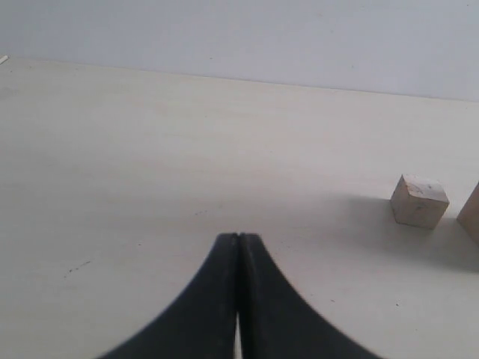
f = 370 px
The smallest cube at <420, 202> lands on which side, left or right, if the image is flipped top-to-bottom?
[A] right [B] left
A
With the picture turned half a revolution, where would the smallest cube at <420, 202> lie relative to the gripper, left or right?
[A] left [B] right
A
